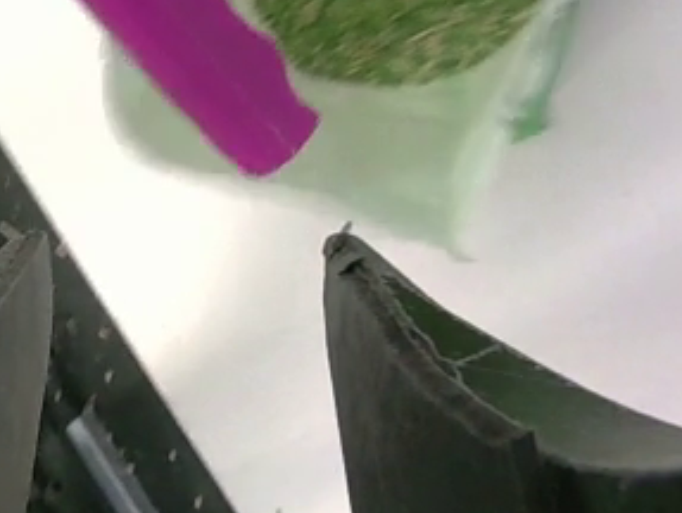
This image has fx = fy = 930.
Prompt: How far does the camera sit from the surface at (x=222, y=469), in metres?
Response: 0.498 m, roughly.

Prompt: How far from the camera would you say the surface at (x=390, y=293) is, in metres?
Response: 0.120 m or so.

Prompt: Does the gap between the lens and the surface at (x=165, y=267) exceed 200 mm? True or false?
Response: true

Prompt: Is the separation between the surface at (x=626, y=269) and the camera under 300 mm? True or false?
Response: false

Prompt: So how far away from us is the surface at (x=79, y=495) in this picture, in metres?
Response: 0.494 m.

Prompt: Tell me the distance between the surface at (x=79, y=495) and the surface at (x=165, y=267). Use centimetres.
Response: Approximately 13.2 cm.

